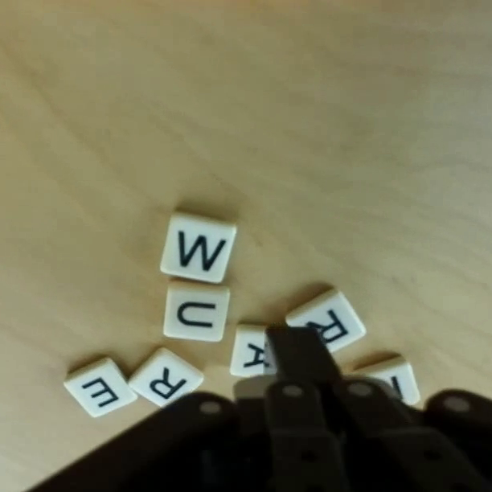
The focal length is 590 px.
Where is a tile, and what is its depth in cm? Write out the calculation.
Position in the image: (198, 242)
Endpoints: (166, 241), (229, 255)
Span in the image = √((229 - 166)² + (255 - 241)²) = 65 px
Actual span ≈ 1.8 cm
Depth = focal length · actual span / span in the image = 590 · 1.8 / 65 = 16.3 cm
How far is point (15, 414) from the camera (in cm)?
20.7
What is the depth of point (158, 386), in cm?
19.6
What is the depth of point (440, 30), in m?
0.140
